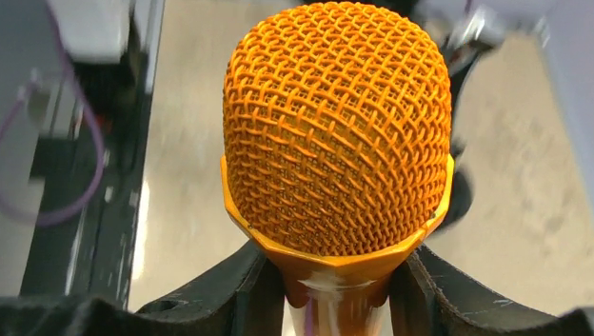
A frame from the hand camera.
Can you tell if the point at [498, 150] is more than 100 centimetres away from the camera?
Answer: No.
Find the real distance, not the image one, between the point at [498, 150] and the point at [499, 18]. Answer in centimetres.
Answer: 33.5
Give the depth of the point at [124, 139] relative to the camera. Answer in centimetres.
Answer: 58.2
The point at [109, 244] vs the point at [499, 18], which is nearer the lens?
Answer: point at [109, 244]
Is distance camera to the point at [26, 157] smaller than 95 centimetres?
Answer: Yes.
